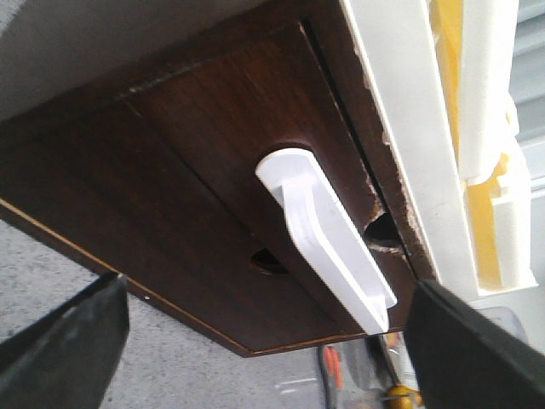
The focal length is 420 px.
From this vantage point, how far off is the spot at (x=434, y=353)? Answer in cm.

10.1 cm.

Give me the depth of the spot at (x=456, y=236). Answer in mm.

279 mm.

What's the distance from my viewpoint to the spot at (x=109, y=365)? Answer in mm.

100 mm.

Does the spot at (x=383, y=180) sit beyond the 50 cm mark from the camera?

Nope.

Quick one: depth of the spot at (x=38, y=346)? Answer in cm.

7.6 cm.

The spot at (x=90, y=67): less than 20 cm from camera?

Yep.

